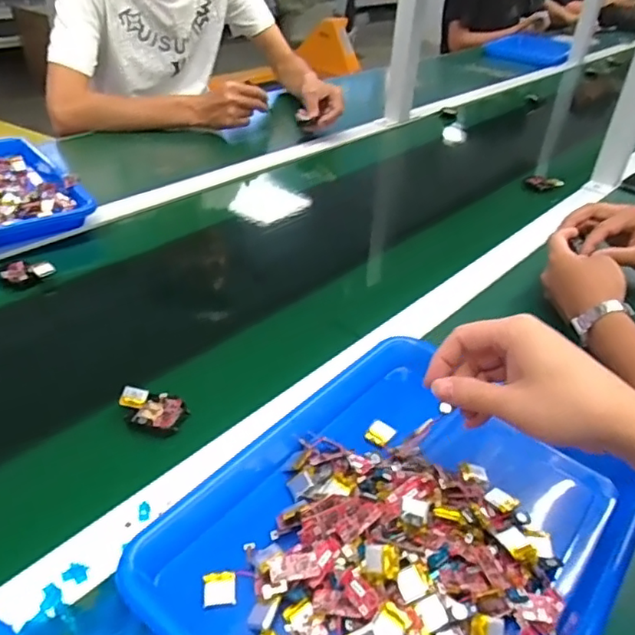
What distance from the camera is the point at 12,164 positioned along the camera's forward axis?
841 mm

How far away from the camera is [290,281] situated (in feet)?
4.487

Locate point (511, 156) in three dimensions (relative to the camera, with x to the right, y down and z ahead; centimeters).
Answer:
(66.2, -55.2, 197.4)

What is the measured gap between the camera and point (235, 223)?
1313 millimetres

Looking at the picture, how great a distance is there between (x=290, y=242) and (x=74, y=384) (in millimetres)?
565

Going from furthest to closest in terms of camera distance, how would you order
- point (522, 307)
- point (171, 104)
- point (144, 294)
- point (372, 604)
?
point (144, 294)
point (171, 104)
point (522, 307)
point (372, 604)

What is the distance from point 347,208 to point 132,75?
1.677ft

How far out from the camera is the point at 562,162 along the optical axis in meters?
1.901

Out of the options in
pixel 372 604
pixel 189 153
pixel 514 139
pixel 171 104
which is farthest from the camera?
pixel 514 139

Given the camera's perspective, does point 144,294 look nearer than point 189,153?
No

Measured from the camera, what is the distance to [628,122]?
2.950 feet

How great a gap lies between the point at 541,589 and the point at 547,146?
5.612ft

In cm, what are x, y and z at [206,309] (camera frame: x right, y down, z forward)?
(-25.9, -1.9, 135.1)

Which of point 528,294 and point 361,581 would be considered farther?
point 528,294

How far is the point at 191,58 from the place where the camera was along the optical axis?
1.184m

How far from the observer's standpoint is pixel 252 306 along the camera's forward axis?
4.498ft

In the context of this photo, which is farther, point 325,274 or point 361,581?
point 325,274

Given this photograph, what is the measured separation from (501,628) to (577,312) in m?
0.343

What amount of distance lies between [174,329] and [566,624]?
3.599 ft

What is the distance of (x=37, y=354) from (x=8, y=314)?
10.1 centimetres

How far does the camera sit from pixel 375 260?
134.0cm

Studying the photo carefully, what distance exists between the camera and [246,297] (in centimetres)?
136.3

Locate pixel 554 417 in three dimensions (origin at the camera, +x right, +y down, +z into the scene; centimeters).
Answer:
(14.3, 6.0, 34.7)
